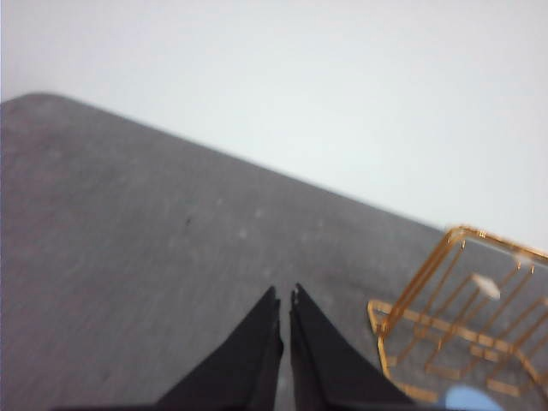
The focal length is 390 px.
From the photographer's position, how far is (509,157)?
0.746 metres

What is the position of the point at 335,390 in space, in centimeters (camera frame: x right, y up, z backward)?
(0.9, -3.5, -7.3)

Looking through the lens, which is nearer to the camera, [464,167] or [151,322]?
[151,322]

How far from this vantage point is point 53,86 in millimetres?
714

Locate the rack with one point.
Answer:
(458, 321)

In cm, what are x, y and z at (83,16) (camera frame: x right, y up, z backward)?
(-33.9, 31.7, -65.7)

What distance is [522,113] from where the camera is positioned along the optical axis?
706mm

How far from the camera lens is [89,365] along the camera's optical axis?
0.311 meters

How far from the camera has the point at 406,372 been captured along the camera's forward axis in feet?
1.415

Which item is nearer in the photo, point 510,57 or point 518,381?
point 518,381

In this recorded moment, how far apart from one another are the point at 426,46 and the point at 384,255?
0.359 m

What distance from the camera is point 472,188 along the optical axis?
0.780 meters

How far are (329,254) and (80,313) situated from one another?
342 millimetres

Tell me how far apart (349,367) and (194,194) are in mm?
534

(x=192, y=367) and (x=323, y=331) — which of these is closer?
(x=323, y=331)

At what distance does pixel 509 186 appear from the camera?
773 millimetres

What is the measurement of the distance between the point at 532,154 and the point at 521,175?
4.4 cm

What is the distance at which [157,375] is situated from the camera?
1.067 ft
